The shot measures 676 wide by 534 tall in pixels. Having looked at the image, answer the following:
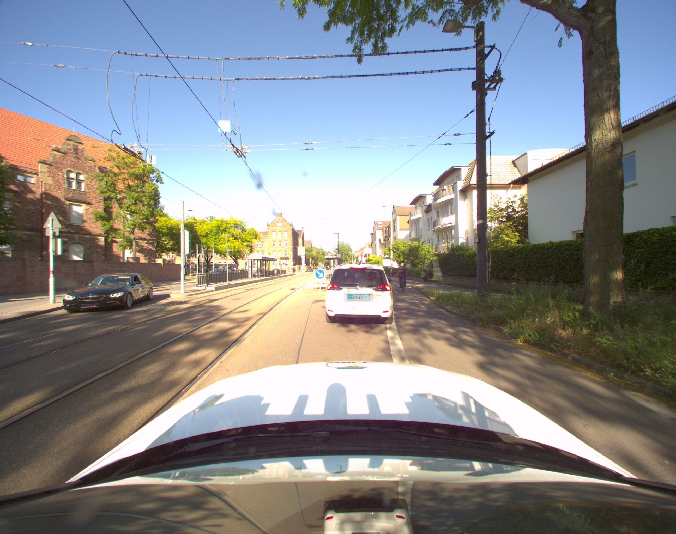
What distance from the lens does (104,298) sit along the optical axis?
383 inches

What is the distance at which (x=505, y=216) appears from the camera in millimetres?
18785

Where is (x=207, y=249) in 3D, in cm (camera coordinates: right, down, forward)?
(-3257, -370, 6109)

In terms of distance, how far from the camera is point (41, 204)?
93.8 ft

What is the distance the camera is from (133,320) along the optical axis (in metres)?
8.01

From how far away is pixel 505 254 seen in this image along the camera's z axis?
468 inches

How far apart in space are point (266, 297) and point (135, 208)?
27.8 m

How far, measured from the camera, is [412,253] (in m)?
28.5

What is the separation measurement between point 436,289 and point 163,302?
14.6 m

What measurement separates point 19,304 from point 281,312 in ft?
40.0

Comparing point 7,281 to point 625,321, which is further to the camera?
point 7,281

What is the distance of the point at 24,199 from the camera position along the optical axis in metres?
27.6

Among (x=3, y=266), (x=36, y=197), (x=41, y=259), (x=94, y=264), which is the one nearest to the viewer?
(x=3, y=266)

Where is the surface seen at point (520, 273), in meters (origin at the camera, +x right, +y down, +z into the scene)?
(7.78, 0.35, 11.06)

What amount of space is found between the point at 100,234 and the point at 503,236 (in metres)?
44.6

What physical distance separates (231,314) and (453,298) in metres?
8.48

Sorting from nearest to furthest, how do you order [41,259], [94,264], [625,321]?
1. [625,321]
2. [41,259]
3. [94,264]

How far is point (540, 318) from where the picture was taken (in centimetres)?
479

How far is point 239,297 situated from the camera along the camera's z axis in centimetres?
1357

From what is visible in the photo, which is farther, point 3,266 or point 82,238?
point 82,238

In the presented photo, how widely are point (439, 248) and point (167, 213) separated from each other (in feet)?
204

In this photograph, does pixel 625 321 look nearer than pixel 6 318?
Yes

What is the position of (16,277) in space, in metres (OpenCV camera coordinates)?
(-18.95, 0.68, 14.70)
